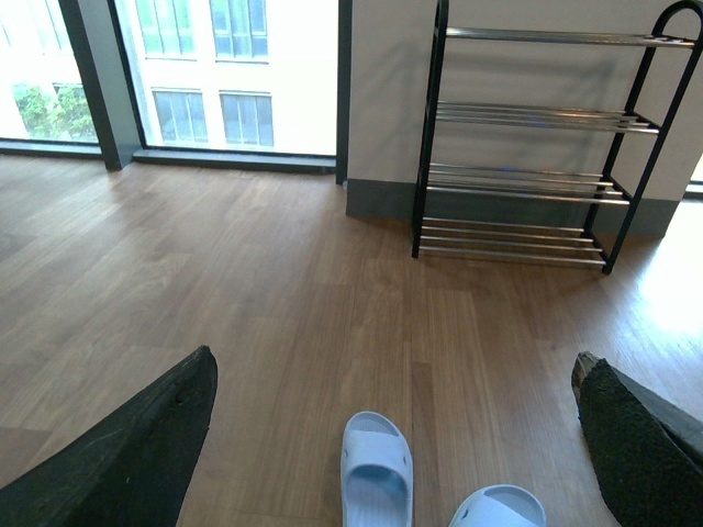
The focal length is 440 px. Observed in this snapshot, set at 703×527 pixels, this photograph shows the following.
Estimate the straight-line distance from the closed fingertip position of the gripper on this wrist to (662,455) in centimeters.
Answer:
5.3

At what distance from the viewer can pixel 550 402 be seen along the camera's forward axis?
72.4 centimetres

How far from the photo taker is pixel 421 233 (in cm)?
110.4

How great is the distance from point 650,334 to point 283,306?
73.9 cm

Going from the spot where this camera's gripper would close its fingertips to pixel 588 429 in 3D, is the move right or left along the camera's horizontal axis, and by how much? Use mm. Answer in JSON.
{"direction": "right", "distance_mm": 41}

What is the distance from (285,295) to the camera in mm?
962

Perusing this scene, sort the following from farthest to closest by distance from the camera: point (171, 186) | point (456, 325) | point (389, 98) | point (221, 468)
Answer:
1. point (171, 186)
2. point (389, 98)
3. point (456, 325)
4. point (221, 468)

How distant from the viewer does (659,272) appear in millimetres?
1026

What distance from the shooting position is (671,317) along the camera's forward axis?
35.39 inches

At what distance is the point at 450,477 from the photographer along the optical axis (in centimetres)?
61.9

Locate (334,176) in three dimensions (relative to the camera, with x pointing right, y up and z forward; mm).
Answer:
(-60, 334, 1572)

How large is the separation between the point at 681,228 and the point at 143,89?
1887 millimetres

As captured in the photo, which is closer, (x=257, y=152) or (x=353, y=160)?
(x=353, y=160)

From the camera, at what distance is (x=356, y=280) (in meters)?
1.01

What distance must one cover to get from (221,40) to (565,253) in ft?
4.43

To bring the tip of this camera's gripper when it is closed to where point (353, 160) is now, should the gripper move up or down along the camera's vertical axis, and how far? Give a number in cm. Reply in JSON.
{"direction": "up", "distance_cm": 32.0}

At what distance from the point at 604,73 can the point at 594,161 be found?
0.23 m

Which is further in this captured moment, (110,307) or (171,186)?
(171,186)

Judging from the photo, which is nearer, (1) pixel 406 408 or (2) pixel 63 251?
(1) pixel 406 408

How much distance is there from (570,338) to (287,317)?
56.0 centimetres

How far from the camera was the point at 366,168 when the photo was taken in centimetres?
121.0

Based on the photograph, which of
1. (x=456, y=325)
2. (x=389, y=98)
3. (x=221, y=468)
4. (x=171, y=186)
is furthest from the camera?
(x=171, y=186)

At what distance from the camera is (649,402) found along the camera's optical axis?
0.08 meters

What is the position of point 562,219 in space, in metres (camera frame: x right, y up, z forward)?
(0.599, 0.143, 1.237)

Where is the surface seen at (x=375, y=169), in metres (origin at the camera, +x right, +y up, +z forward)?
(0.065, 0.275, 1.209)

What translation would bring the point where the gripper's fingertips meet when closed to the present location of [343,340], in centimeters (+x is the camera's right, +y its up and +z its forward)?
(-2.4, -11.5, 73.9)

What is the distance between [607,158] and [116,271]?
126.9cm
